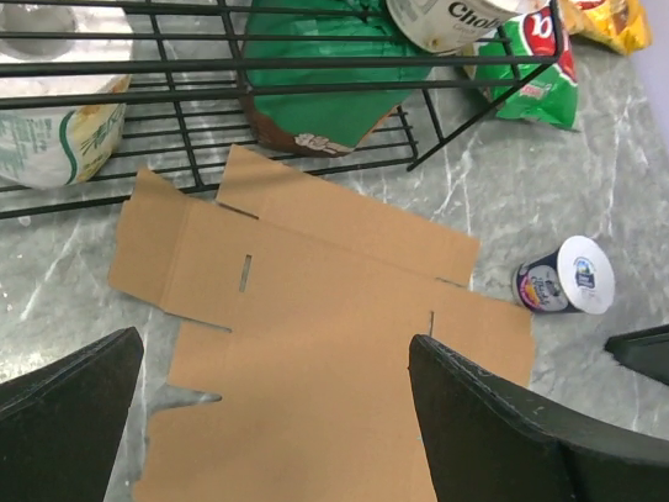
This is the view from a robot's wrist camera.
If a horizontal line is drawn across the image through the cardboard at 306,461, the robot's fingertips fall above it.
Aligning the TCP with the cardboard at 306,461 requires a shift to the right.
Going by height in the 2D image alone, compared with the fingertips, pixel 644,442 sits lower.
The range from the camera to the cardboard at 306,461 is 363 mm.
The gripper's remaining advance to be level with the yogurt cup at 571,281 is 194 mm.
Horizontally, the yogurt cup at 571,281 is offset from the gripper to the right.
